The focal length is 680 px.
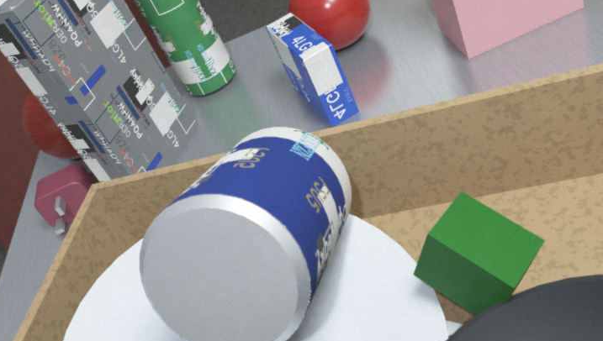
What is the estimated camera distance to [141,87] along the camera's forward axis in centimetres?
55.3

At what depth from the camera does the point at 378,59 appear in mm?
587

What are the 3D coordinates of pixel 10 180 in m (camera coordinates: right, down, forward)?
(-0.743, 0.025, 1.745)

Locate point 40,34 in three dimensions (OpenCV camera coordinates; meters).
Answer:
(-0.179, -0.094, 0.467)

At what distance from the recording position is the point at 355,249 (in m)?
0.377

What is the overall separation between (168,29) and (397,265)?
1.123ft

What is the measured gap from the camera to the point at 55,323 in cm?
39.0

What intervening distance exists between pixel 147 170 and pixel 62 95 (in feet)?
0.311

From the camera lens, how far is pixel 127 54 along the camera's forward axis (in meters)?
0.540

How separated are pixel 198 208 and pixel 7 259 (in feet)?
1.210

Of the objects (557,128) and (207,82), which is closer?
(557,128)

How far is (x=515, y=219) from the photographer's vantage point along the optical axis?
0.394 meters

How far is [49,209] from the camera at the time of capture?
0.562 metres

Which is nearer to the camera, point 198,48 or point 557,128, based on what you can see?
point 557,128

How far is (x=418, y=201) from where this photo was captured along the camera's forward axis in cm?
42.7

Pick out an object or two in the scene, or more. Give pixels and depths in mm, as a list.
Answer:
- box [313,68]: 504 mm
- block [476,254]: 300 mm
- can [179,23]: 600 mm

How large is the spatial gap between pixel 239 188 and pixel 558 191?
0.214 metres
